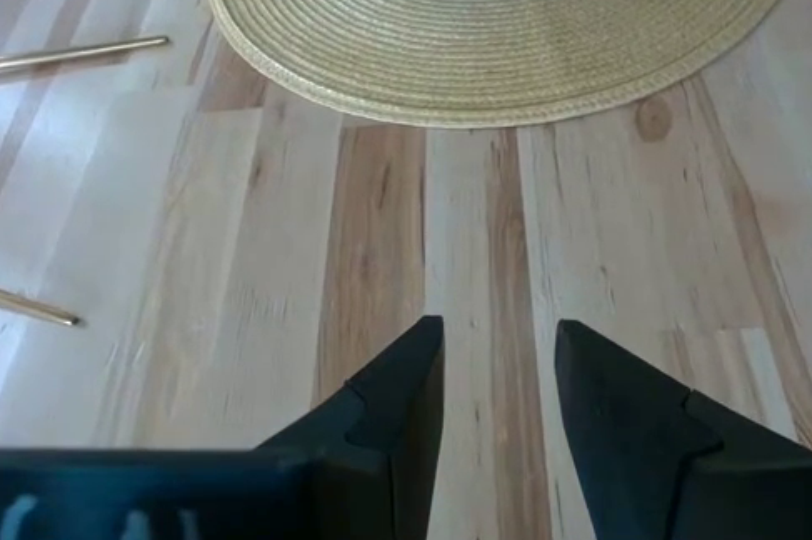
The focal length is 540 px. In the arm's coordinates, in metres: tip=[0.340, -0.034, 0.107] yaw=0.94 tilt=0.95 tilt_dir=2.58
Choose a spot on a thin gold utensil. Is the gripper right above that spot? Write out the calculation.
Thin gold utensil: at (32, 309)
Going straight down, the gripper lands at: (517, 465)
Offset right in the picture ≈ -0.215 m
Offset up in the picture ≈ 0.070 m
Picture right, in the arm's axes = (cos(yaw), sin(yaw)) = (cos(0.94), sin(0.94)) = (0.590, 0.808)
Picture up, in the arm's axes = (-sin(yaw), cos(yaw)) = (-0.808, 0.590)
Move = offset right × picture right + offset up × picture up = -0.215 × (0.590, 0.808) + 0.070 × (-0.808, 0.590) = (-0.183, -0.132) m
New position = tip + move = (0.340, -0.034) + (-0.183, -0.132) = (0.157, -0.166) m
Distance to move = √((-0.183)² + (-0.132)²) = 0.226 m
Lined up (within 0.02 m)? 0.226 ≥ 0.02, so no
